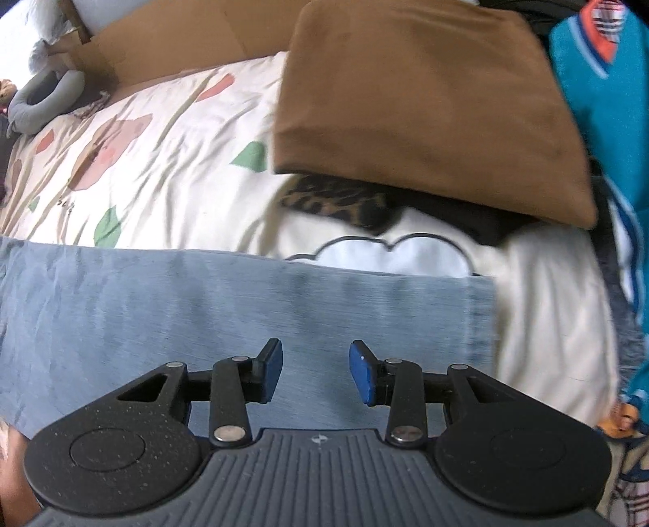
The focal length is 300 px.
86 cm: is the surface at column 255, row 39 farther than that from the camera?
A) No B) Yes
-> A
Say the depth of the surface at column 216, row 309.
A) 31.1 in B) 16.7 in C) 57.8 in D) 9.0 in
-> D
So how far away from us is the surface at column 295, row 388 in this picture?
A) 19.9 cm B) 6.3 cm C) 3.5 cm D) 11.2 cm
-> A
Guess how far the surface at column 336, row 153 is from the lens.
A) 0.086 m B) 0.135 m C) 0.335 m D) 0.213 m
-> D
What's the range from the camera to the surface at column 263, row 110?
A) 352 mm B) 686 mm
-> A
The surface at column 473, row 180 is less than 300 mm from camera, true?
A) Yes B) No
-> A
